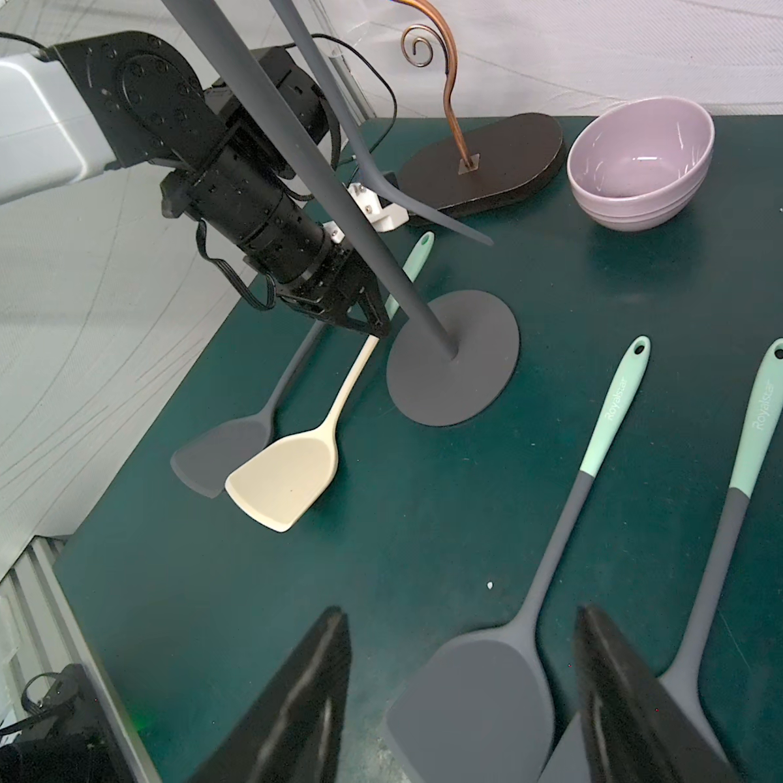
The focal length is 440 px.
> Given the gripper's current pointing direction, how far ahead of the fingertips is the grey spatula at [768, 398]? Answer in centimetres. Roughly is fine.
20 cm
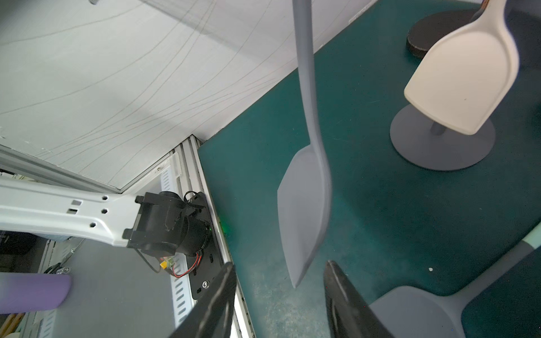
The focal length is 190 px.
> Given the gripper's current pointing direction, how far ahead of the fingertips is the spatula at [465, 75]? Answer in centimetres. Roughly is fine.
16 cm
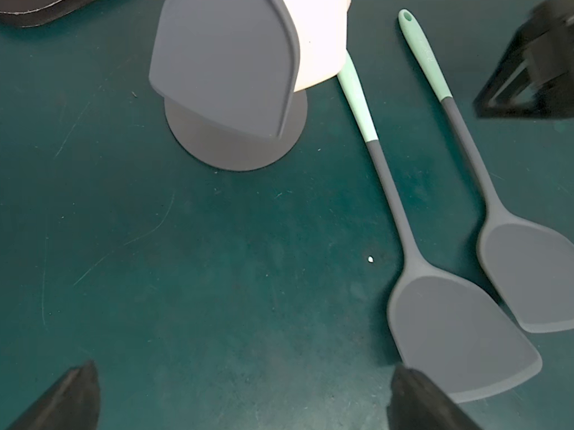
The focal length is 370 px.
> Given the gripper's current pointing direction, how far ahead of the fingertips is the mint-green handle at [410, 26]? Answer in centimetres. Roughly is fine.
37 cm
